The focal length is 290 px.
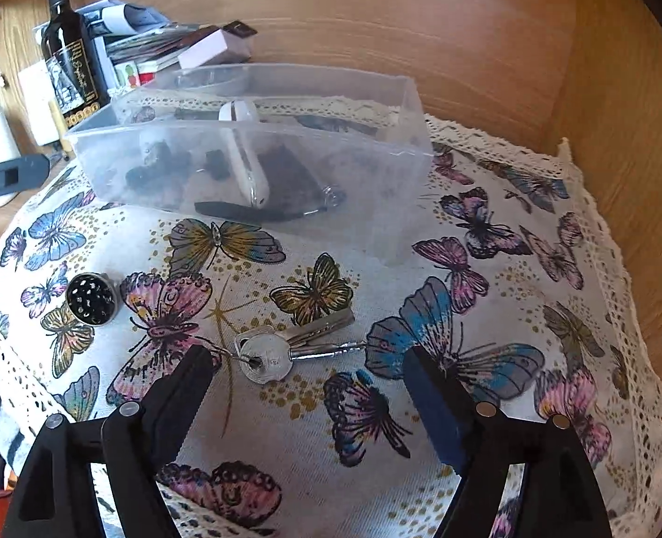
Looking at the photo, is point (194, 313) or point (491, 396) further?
point (194, 313)

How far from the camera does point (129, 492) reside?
35 millimetres

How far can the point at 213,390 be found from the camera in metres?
0.114

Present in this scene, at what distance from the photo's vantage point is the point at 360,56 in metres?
0.299

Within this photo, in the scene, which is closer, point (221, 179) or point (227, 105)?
point (221, 179)

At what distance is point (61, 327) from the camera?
115 millimetres

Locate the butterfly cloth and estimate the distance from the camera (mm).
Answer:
(477, 321), 147 mm

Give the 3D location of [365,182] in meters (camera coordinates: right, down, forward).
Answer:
(0.017, -0.041, 0.133)

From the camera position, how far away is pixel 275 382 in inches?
4.71

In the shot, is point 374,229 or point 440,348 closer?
point 440,348

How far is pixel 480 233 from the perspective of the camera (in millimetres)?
193

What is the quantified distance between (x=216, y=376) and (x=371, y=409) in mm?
71

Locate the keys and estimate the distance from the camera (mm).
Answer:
(287, 347), 131 mm

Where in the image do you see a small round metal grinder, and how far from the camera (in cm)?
(92, 298), 12.2 cm

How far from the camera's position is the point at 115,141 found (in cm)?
13.3

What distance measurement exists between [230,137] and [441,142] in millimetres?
242

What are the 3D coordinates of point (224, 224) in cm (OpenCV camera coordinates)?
(-6.8, -2.9, 17.4)

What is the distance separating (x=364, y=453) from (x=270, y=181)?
138 mm

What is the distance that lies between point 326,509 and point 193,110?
0.386 m

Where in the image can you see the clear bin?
[267, 121]

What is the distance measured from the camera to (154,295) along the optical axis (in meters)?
0.140
